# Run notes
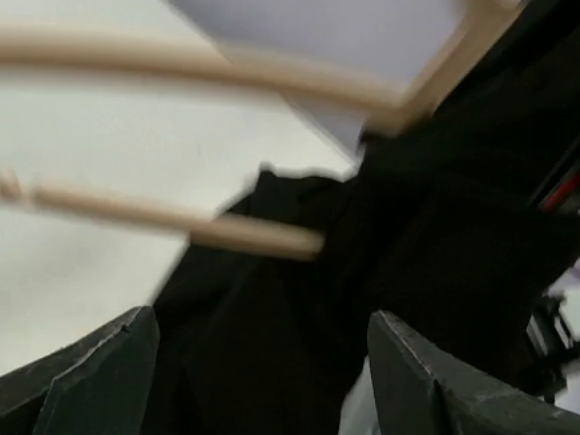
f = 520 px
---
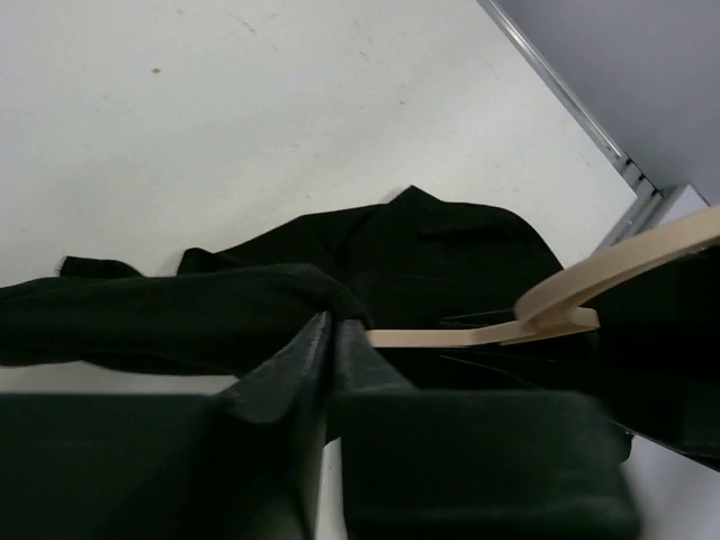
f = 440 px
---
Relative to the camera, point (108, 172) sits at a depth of 41.3 cm.
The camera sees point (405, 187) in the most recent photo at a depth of 50.1 cm.
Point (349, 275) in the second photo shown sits 45.6 cm from the camera.
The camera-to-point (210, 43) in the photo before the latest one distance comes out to 70.7 cm.
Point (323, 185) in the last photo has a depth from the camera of 47.4 cm.
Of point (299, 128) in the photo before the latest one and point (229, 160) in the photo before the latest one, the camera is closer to point (229, 160) in the photo before the latest one.
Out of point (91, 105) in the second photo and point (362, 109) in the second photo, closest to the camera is point (91, 105) in the second photo.
